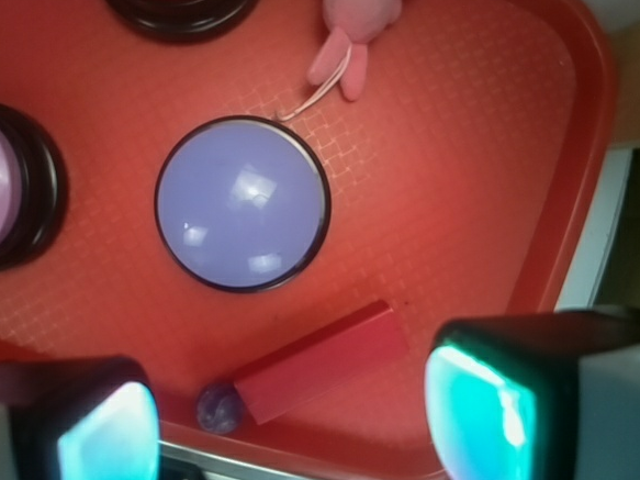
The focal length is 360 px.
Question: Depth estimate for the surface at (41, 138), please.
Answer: 16.2 centimeters

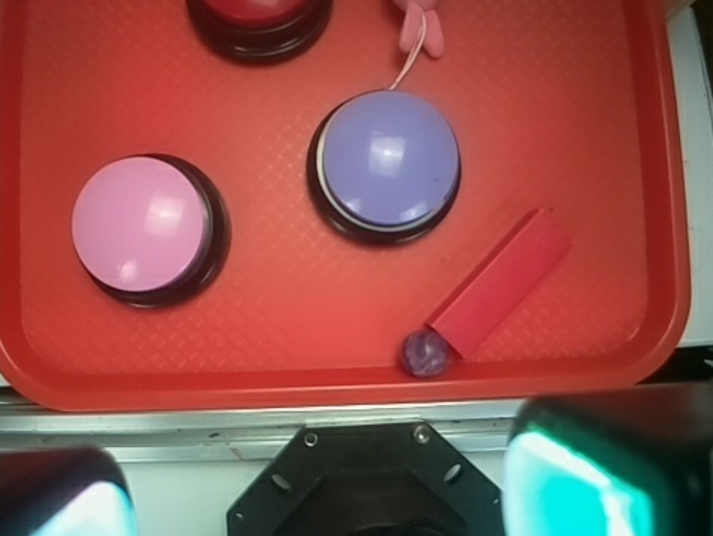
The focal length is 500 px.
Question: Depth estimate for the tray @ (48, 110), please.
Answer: 28.6 centimeters

